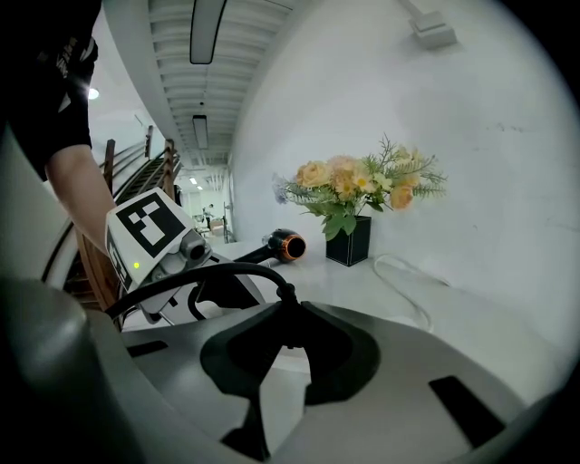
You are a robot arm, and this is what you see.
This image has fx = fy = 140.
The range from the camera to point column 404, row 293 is 207mm.
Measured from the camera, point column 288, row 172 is 719mm away.
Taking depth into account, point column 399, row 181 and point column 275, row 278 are 196mm apart.
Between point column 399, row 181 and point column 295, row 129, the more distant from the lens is point column 295, row 129.
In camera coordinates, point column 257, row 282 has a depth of 300mm.
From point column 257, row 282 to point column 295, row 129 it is 716mm.
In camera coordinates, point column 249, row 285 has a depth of 181mm.
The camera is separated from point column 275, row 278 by 99mm.
